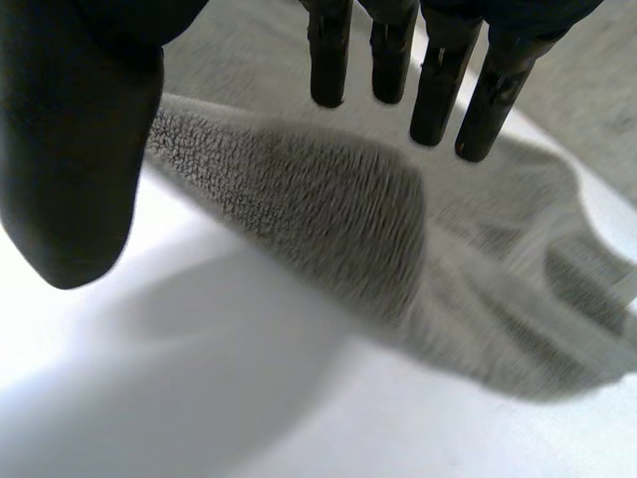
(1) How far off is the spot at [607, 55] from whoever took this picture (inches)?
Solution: 22 inches
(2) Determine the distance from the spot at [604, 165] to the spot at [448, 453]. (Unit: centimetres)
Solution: 60 centimetres
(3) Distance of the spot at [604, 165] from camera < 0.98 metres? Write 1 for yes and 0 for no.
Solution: 1
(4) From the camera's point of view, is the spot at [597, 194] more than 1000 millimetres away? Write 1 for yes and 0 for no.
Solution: 0
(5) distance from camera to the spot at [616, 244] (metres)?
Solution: 0.43 metres
